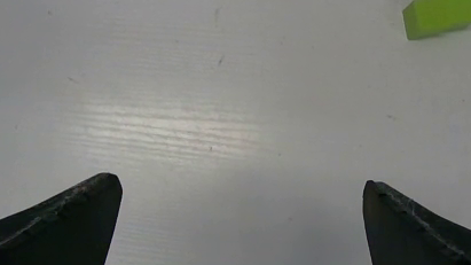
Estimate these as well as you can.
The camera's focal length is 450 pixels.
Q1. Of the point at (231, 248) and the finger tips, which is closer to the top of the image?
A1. The finger tips are closer to the top edge than the point at (231, 248).

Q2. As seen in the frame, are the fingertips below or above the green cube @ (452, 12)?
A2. In the frame, the fingertips are below the green cube @ (452, 12).

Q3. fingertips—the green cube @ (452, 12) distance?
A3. Looks like 10.8 in.

